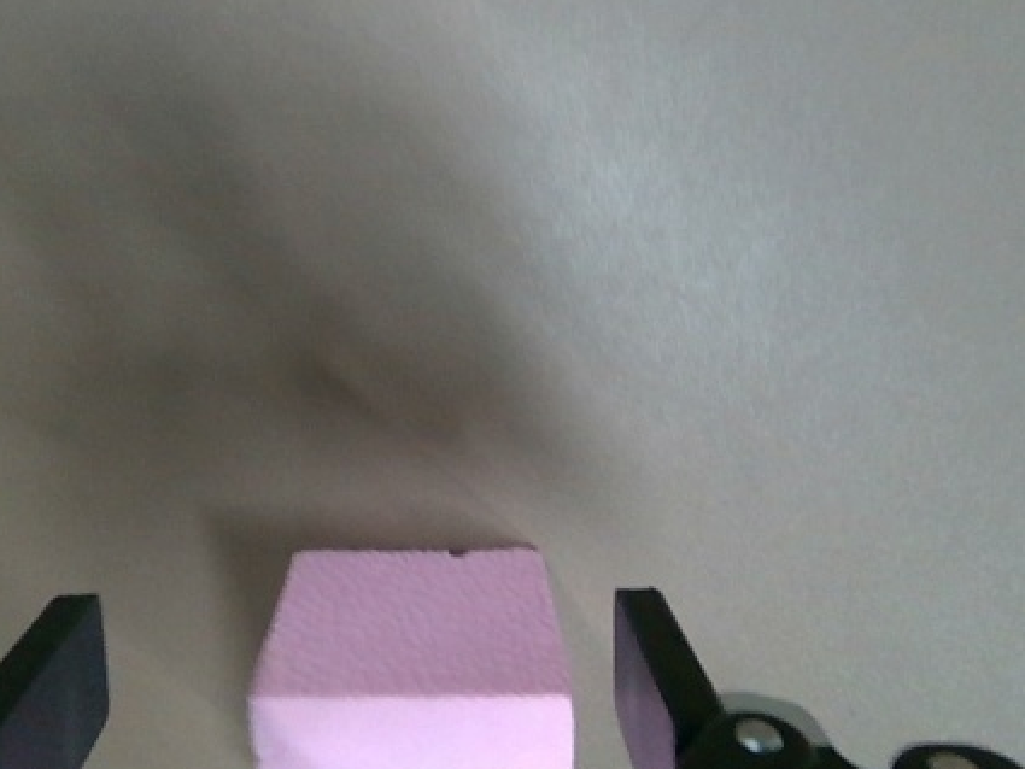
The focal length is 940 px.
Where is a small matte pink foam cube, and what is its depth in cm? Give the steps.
Location: (408, 697)
Edges: (252, 696), (570, 696)
Apparent span = 570 - 252 = 318 px
Real span ≈ 5.6 cm
Distance = focal length · real span / apparent span = 940 · 5.6 / 318 = 16.6 cm
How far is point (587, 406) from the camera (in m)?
0.216
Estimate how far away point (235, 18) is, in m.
0.205
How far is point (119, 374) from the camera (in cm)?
21.7
